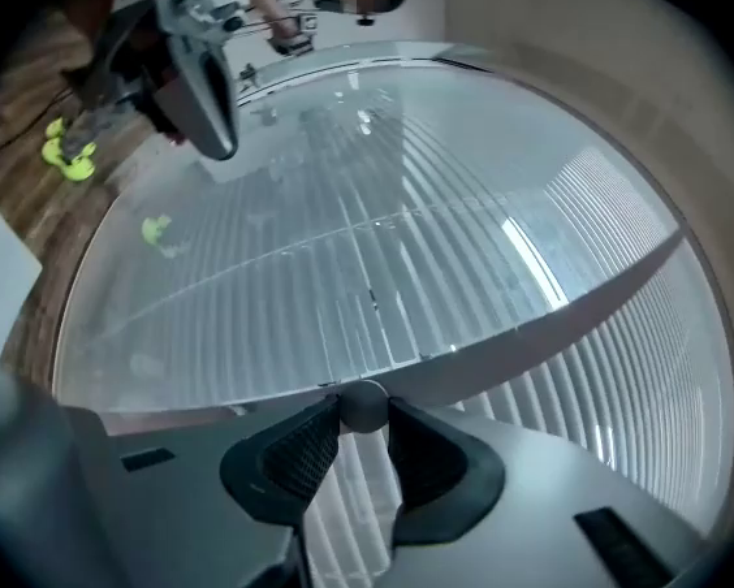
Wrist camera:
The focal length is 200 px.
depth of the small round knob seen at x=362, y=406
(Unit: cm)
10.5 cm.
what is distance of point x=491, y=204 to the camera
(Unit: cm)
20.3 cm.
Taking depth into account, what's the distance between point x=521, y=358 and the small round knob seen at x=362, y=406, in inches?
5.0 in.
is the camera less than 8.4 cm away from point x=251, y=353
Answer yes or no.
No.
